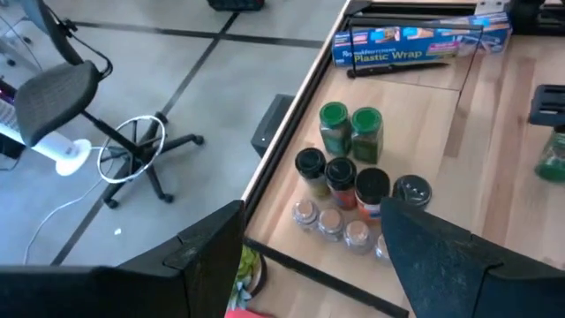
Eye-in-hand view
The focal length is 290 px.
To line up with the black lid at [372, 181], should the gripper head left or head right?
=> Right.
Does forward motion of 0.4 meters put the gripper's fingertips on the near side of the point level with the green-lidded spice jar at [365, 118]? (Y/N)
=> N.
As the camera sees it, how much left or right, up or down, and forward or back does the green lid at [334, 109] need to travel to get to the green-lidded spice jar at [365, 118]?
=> 0.043 meters right, 0.017 meters down, 0.024 meters back.
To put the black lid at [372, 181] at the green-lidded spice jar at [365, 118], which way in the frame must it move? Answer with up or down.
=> Up.
